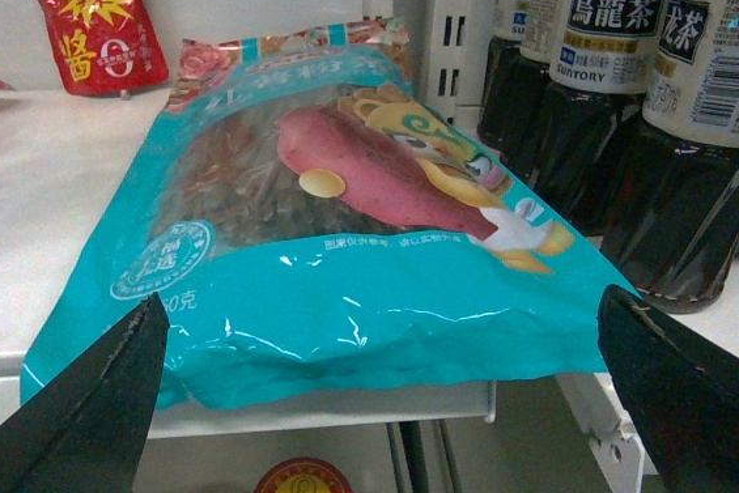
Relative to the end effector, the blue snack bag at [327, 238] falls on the left.
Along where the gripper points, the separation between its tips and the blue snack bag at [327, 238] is 3in.
